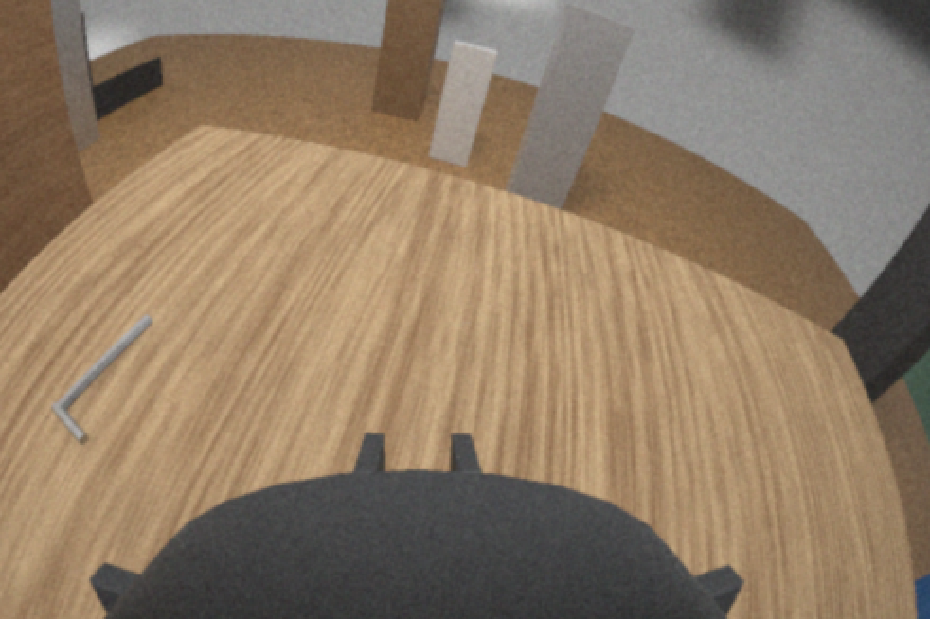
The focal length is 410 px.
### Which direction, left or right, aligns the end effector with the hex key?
Left for the hex key.

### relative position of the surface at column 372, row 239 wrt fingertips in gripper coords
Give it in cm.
Head 3.1 cm to the left, 7.5 cm up and 16.5 cm forward.

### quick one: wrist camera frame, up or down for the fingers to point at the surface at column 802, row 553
Direction: down.

